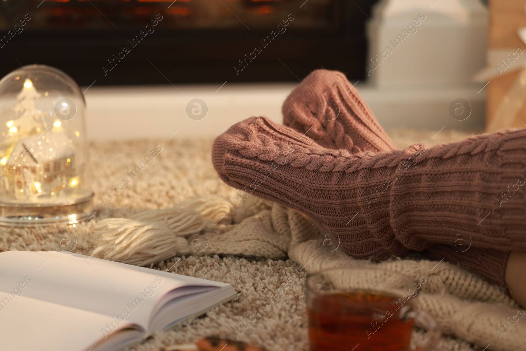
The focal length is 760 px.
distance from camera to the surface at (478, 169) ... 0.59 metres
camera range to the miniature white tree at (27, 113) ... 0.81 metres
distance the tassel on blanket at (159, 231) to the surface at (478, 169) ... 0.29 metres
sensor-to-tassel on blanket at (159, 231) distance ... 0.70 metres
